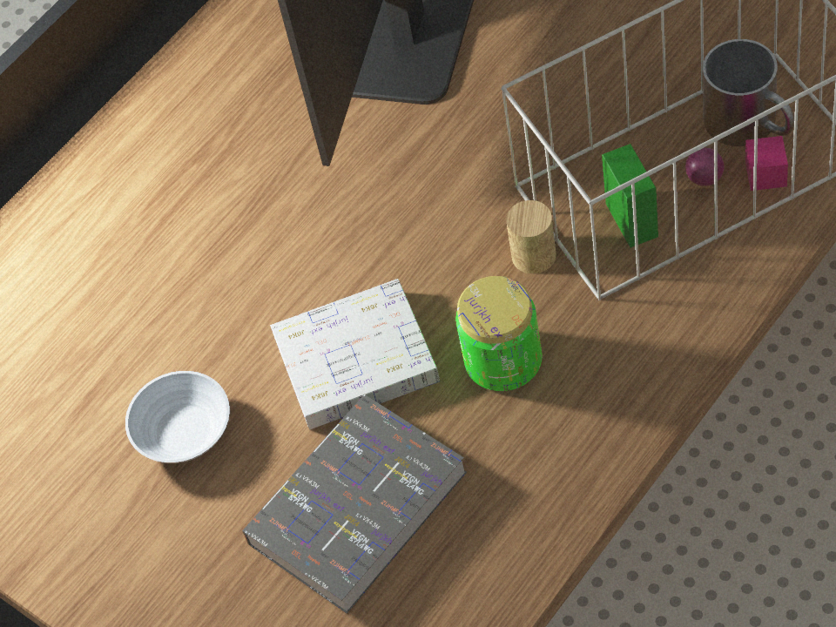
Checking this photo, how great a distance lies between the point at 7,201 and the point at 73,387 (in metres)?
0.331

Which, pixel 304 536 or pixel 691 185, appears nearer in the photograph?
pixel 304 536

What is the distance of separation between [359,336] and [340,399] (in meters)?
0.080

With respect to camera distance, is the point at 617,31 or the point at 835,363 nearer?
the point at 617,31

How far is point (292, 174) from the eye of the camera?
2295 mm

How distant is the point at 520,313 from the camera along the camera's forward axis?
79.43 inches

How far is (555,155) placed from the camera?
2036mm

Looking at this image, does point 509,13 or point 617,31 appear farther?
point 509,13

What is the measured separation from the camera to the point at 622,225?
217.1cm

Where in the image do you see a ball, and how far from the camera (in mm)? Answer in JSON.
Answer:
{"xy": [704, 166], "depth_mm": 2177}

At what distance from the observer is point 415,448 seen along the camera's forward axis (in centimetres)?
203.2

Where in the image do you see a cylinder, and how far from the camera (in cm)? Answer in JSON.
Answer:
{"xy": [531, 236], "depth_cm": 211.6}

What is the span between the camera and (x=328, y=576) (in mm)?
1963

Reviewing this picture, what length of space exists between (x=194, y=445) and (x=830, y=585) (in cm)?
120.9

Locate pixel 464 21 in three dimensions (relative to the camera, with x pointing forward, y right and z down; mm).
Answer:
(2380, 56, -354)

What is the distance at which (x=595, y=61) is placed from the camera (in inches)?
91.78

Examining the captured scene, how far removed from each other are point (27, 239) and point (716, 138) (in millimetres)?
814

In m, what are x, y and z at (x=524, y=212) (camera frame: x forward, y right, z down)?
(2.134, 0.116, -0.109)

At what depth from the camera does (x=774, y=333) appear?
124.96 inches
